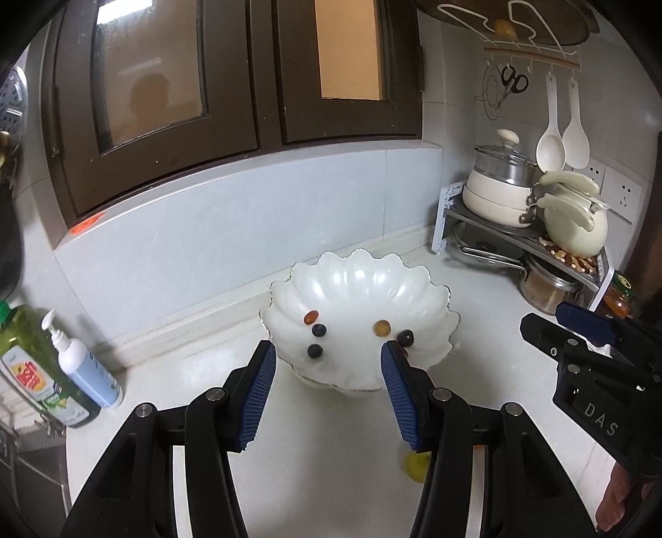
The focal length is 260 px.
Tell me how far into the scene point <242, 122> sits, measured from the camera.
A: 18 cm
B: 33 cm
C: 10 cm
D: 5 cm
B
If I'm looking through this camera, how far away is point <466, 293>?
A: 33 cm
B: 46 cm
B
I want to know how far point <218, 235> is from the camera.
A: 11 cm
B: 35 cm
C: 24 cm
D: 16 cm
B
